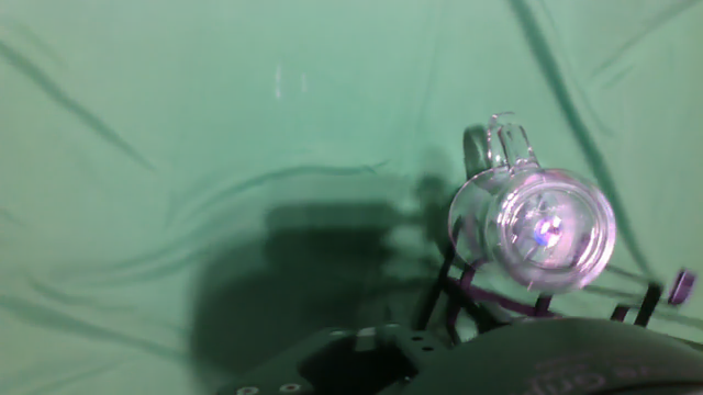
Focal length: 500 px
Of pixel (242, 354) and the cup near (536, 228), the more remote from the camera is pixel (242, 354).
Pixel (173, 196) lies at roughly 386 millimetres from the camera.
In camera coordinates, pixel (521, 106) has a depth of 422 millimetres.
In the real scene, the cup near (536, 228) and pixel (173, 196) are separated by 267 millimetres, point to point.
Along the camera's viewing axis, pixel (467, 259) is 427 millimetres out.
From the camera's viewpoint, the farther of pixel (393, 56) and pixel (678, 301) is pixel (678, 301).
The Euclidean distance from pixel (678, 301) to pixel (467, 259) measures 218 millimetres.
The distance between the lens and pixel (417, 237) is 422 millimetres.
